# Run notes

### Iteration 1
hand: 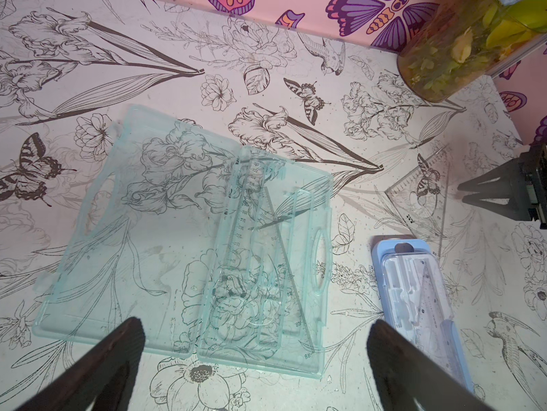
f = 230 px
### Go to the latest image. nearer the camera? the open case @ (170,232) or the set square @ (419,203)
open case


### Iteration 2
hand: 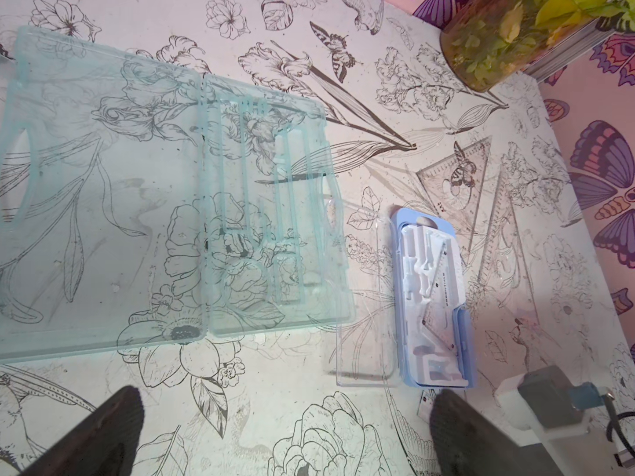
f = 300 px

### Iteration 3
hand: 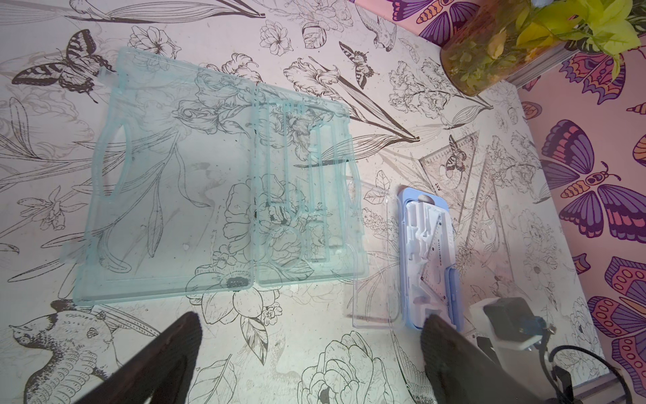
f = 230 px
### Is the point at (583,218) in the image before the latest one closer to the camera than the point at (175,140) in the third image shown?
No.

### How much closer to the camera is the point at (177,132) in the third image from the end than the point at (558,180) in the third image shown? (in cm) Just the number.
29.4

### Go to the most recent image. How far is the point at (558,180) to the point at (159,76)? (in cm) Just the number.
91.3

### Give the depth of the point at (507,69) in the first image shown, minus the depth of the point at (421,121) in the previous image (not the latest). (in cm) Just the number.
17.1

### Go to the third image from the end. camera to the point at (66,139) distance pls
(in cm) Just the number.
26.0

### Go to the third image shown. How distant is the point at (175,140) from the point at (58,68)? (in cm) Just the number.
13.0

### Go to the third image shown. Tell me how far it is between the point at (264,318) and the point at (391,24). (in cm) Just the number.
60.8

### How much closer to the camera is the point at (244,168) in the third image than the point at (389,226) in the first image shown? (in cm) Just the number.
9.9

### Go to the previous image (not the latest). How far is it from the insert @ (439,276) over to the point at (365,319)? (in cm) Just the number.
13.2

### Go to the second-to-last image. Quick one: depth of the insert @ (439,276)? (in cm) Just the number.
39.7

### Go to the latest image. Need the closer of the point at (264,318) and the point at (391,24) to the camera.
point at (264,318)

